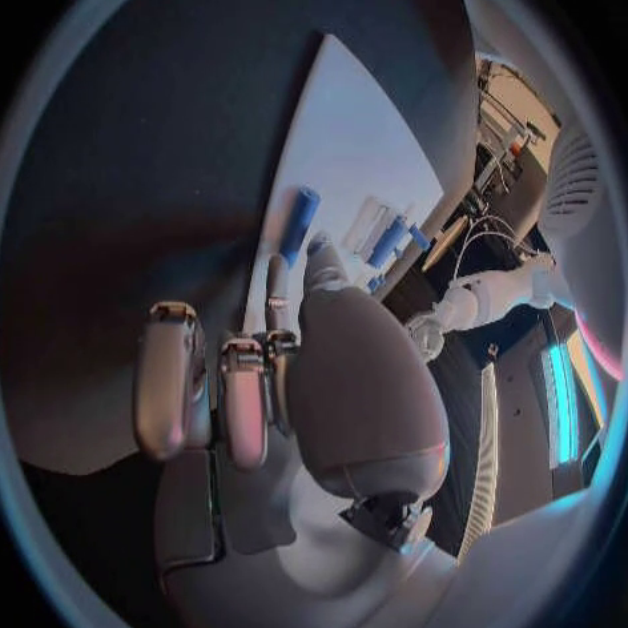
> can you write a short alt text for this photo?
a robot hand reaches toward blue pieces on a pale panel, seen through a round fisheye view.
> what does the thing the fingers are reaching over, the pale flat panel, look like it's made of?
it looks like smooth plastic or a painted sheet, though it's hard to be sure.
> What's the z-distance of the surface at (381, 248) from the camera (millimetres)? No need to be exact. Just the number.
208
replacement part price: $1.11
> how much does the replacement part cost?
$1.11
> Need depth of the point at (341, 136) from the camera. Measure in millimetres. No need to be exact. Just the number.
96
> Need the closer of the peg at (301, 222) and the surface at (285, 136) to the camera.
surface at (285, 136)
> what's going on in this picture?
a grey mechanical hand is stretched out over a pale surface with a few blue parts on it, with a white robotic arm and some clutter off to the right.
